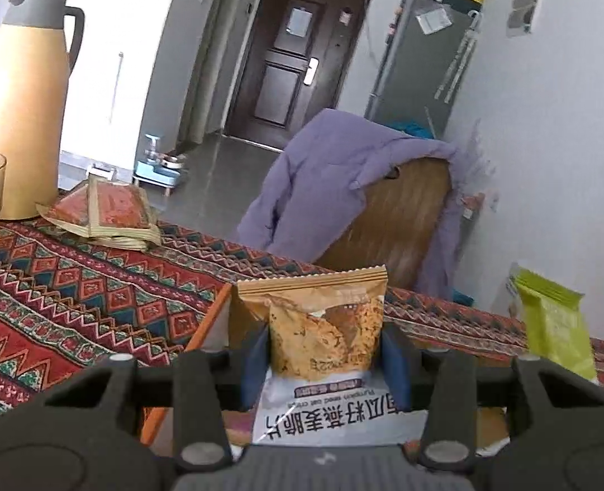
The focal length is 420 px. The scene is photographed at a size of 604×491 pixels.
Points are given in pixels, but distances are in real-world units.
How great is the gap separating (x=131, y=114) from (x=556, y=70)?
8.012ft

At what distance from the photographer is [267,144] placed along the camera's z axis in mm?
4666

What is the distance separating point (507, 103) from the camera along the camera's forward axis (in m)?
1.857

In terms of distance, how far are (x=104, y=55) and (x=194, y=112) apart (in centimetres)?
142.0

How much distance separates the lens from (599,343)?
1.997 feet

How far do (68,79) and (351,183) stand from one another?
0.773 m

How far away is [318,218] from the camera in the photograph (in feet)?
3.671

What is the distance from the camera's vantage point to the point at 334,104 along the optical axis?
4.470m

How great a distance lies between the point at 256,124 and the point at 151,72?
2276 mm

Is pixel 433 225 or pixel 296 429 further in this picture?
pixel 433 225

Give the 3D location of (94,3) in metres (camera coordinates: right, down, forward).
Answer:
(-1.401, -1.571, 2.175)

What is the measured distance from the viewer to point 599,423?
5.6 centimetres

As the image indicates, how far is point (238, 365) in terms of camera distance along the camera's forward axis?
103 millimetres

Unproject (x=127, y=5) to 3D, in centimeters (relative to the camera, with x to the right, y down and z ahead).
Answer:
(-114.8, -151.3, 218.9)

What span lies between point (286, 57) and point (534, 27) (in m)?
3.157

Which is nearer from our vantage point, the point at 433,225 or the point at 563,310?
the point at 563,310

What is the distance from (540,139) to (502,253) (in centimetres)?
50.7

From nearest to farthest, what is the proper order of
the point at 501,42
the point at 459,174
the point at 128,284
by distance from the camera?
the point at 128,284
the point at 459,174
the point at 501,42

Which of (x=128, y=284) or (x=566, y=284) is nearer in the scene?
(x=128, y=284)

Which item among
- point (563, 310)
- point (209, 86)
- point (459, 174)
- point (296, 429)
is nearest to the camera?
point (296, 429)

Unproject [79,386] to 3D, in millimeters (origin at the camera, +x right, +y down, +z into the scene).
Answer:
(-49, 31, 79)

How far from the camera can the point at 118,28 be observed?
2.249 metres

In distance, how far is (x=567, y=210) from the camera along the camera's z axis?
3.948 feet
